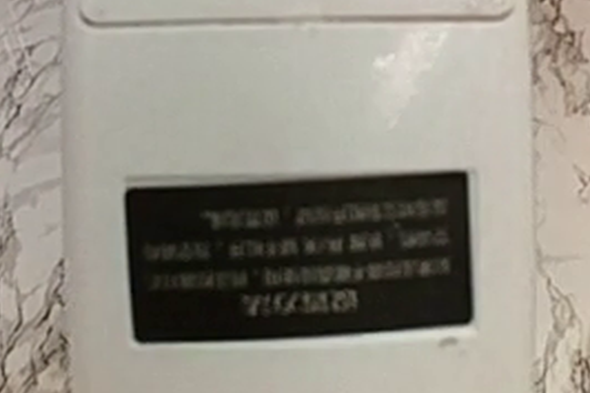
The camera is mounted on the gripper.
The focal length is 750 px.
Give me the depth of the black label at (320, 256). Answer in inches. A rough figure will do.
Answer: Approximately 3 inches.
Test: the black label at (320, 256) width greater than 2 inches? Answer yes or no.
Answer: No.
